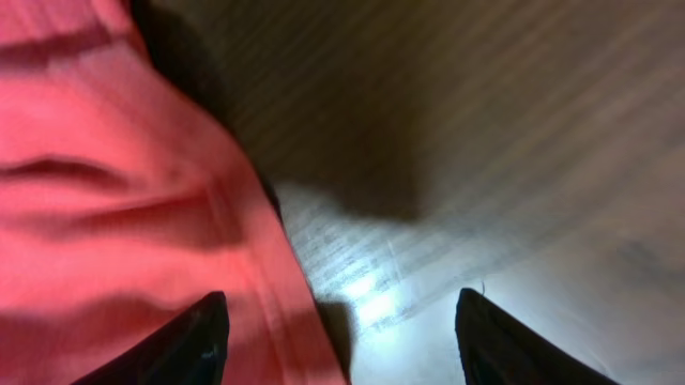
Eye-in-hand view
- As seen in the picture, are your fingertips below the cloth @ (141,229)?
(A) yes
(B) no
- (A)
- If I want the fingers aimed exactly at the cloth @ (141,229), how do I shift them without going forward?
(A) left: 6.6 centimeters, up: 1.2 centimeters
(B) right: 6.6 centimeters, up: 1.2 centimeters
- (A)
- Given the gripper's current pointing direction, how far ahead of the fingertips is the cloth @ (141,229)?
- 2.7 centimeters
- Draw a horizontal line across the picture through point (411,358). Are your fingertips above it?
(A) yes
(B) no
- (A)
